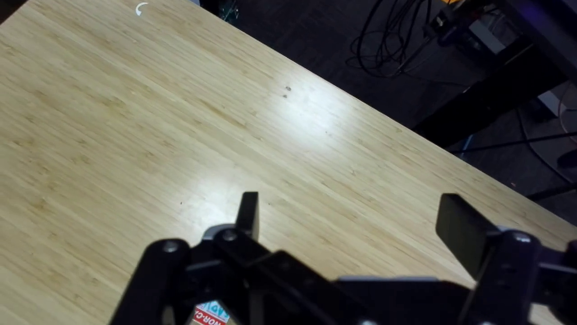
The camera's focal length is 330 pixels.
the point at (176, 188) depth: 16.6 inches.
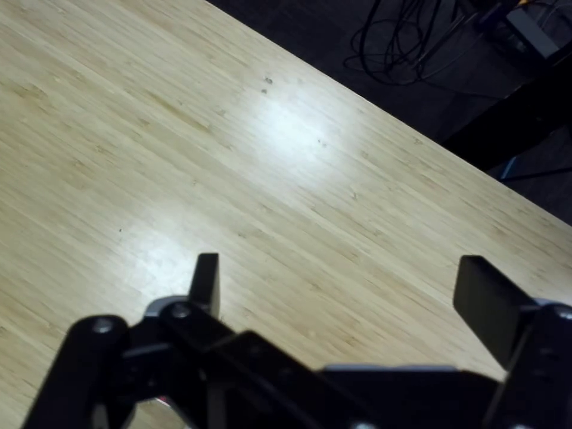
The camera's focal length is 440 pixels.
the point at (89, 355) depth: 3.7 inches.
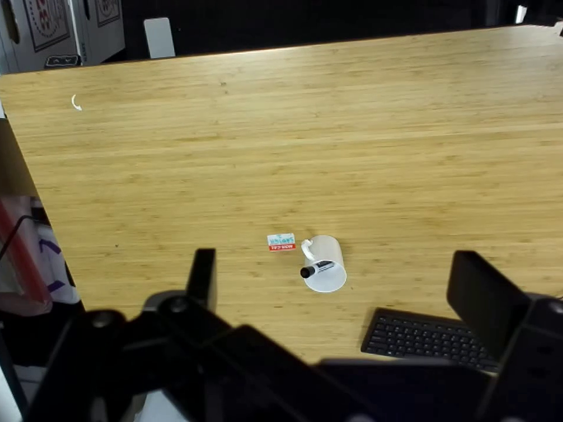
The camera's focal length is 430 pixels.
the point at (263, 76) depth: 26.3 inches.
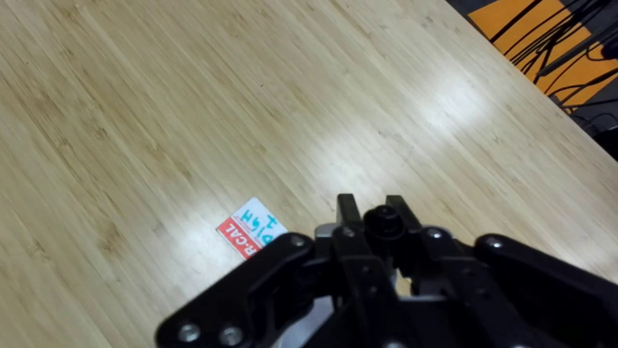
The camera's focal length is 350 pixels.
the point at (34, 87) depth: 9.9 inches.
